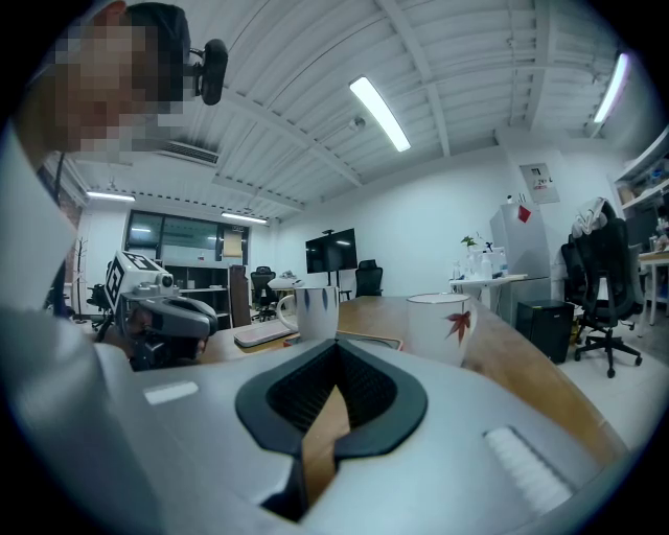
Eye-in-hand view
Along the camera's viewing axis, the point at (369, 188) is 3.04 meters out.
The point at (365, 230) has a depth from the camera of 3.02 meters.
When the point at (221, 271) and the point at (438, 227) are compared by camera distance, the farther is the point at (438, 227).
In this image, the depth of the point at (457, 345) is roughly 0.14 meters.
The image puts the point at (314, 316) at a depth of 0.23 meters.
